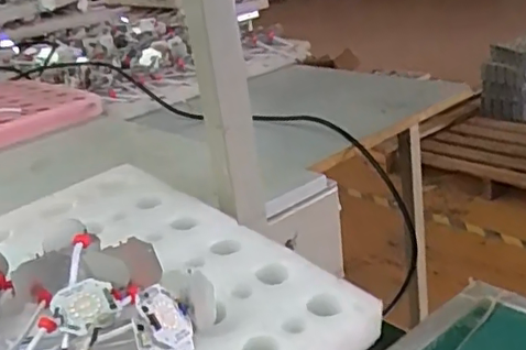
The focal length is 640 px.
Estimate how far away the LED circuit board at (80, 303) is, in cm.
48.4
